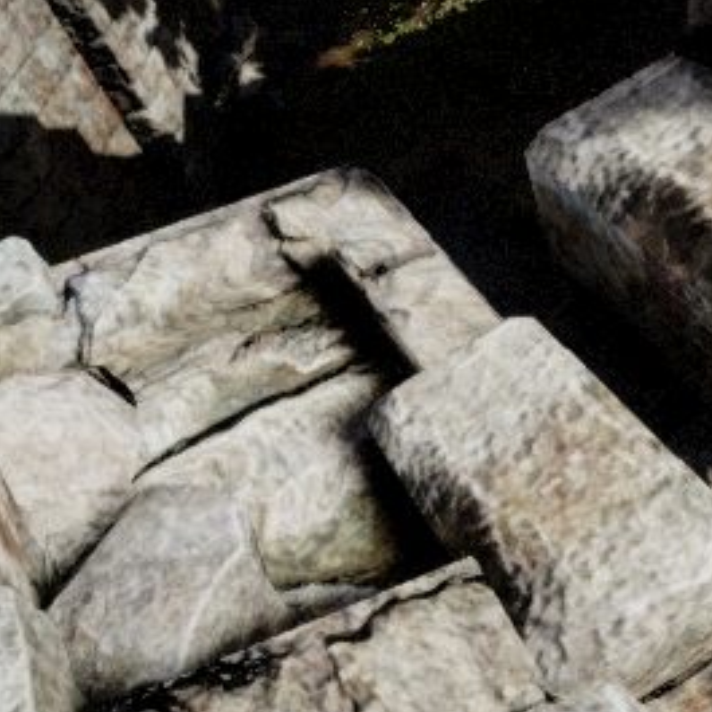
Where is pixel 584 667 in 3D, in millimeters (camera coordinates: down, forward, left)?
(471, 1446, -348)

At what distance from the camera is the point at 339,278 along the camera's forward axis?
2.23m

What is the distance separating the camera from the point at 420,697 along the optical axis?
4.64ft

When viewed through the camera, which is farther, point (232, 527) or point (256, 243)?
point (256, 243)

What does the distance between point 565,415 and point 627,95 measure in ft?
2.66

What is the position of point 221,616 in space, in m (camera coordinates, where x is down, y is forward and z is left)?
(0.44, 1.55, 0.24)

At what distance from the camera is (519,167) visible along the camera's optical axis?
951 centimetres

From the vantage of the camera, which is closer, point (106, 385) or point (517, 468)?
point (517, 468)

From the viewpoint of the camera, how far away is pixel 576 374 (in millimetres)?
1737

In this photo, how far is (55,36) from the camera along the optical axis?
8519 mm

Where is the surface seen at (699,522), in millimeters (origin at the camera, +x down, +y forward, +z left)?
(261, 1508, -558)

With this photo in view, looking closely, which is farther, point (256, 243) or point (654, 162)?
point (256, 243)

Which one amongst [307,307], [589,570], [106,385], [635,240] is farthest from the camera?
[307,307]

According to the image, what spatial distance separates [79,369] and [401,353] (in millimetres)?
752

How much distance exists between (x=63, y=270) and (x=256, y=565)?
2.95 feet

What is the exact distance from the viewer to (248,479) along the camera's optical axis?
185 cm

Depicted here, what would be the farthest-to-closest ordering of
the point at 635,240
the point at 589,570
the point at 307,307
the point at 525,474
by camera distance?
the point at 307,307 → the point at 635,240 → the point at 525,474 → the point at 589,570

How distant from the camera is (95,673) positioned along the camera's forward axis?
1.50m

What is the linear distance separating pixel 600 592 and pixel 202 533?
27.4 inches

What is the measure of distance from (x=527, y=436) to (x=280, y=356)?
651mm

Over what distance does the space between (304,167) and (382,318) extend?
30.0ft

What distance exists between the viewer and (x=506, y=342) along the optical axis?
1.81m

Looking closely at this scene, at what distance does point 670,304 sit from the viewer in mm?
1809
